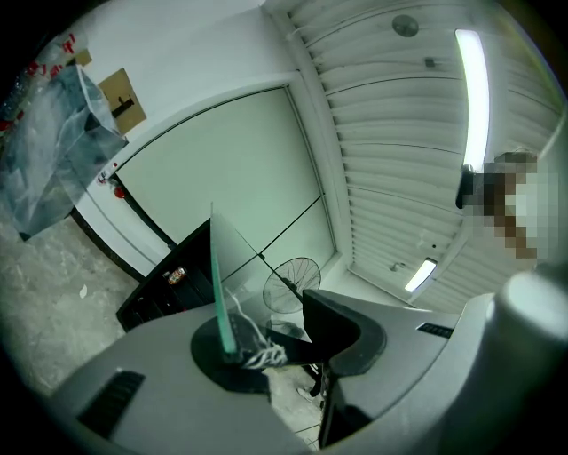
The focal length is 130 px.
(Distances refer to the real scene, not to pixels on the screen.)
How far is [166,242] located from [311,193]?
2025 mm

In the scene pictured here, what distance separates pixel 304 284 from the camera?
1295 millimetres

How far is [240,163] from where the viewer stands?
50.38 inches

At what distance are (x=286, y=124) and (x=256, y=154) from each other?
586 millimetres

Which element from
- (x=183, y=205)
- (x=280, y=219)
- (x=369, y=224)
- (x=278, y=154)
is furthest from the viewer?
(x=369, y=224)

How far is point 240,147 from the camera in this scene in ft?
4.022

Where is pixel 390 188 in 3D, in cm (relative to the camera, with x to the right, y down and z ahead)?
(148.6, -54.2, 156.5)

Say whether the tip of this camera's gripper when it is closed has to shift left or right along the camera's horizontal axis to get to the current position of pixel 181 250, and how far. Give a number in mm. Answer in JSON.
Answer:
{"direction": "left", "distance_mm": 561}

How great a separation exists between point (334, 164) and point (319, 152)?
29.4 cm

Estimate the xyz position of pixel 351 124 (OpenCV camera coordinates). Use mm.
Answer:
(861, -1308, 1360)

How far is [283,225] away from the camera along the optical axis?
1.908 meters

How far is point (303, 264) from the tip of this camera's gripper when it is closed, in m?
1.302

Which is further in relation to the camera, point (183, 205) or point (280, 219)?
point (280, 219)

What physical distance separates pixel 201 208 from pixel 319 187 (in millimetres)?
1783

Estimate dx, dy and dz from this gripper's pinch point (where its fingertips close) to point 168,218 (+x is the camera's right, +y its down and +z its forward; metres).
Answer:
(-1.063, -0.136, 0.884)

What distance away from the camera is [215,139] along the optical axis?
1.052 meters

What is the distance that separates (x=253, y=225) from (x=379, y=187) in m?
1.863

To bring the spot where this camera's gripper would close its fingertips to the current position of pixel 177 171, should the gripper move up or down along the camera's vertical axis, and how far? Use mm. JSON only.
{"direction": "up", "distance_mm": 548}

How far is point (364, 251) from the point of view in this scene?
2.962 m

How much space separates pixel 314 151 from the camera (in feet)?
5.841

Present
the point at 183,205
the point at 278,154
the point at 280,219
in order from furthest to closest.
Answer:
the point at 280,219, the point at 278,154, the point at 183,205

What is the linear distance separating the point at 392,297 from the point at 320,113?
4235 mm

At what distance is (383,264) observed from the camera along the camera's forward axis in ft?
8.762

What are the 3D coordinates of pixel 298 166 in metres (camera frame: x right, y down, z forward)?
(0.199, -0.846, 1.767)

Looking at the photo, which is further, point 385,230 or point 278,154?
point 385,230

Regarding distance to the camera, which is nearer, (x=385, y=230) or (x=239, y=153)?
(x=239, y=153)

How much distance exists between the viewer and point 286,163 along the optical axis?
1.625 metres
